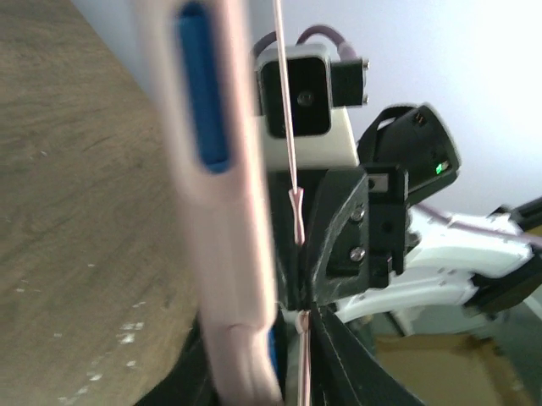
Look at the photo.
Of the spot at pixel (417, 342) and the spot at pixel (83, 178), which has the smaller depth?
Answer:
The spot at pixel (83, 178).
how far away is the spot at pixel (385, 245) from the spot at pixel (251, 231)
Answer:
About 15.4 cm.
Estimate depth: the spot at pixel (129, 145).
Answer:
About 49.9 cm.
What depth does the camera see the spot at pixel (74, 153) at?
Answer:
About 40.0 cm.
